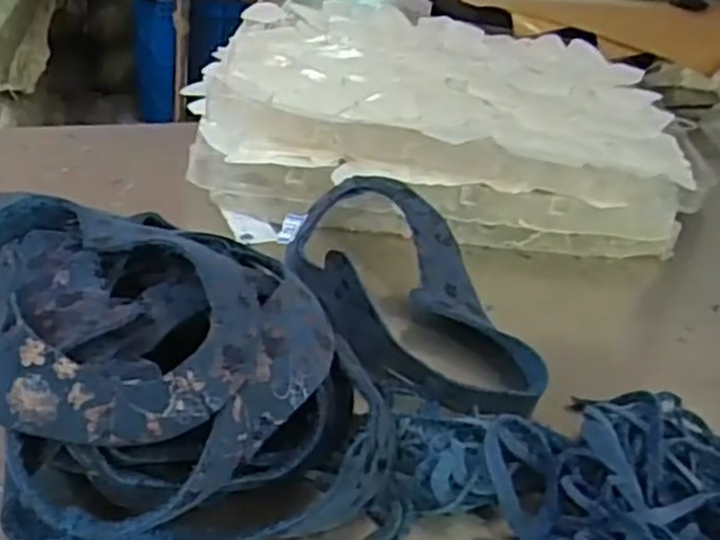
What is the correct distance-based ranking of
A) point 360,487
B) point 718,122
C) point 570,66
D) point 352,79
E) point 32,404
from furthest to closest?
1. point 718,122
2. point 570,66
3. point 352,79
4. point 360,487
5. point 32,404

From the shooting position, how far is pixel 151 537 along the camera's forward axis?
1.312 ft

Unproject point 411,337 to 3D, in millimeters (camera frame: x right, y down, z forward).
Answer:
(41, 56, 638)

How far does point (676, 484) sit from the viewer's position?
0.49 metres

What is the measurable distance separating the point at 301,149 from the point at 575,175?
0.25 metres

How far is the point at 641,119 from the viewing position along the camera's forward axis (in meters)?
0.85

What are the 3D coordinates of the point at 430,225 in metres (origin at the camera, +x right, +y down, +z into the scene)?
(0.059, -0.038, 0.671)

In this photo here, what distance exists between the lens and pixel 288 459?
42.6cm

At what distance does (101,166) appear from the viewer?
77.2cm

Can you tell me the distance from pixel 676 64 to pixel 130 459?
1.15m

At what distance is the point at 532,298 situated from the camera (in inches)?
30.73

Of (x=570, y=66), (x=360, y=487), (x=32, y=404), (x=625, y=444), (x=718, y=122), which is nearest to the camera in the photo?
(x=32, y=404)

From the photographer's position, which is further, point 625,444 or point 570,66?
point 570,66

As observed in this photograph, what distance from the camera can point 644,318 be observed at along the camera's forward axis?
32.37 inches

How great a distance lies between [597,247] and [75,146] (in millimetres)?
544

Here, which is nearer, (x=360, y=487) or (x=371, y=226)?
(x=360, y=487)

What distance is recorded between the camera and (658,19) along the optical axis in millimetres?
1230

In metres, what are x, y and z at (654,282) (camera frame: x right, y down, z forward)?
(0.293, 0.013, 0.809)

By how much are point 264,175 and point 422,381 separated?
10.73 inches

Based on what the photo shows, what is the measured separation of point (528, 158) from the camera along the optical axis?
2.329ft

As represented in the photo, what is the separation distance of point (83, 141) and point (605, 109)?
1.818 ft

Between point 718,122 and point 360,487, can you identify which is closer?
point 360,487

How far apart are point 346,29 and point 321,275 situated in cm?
45.9
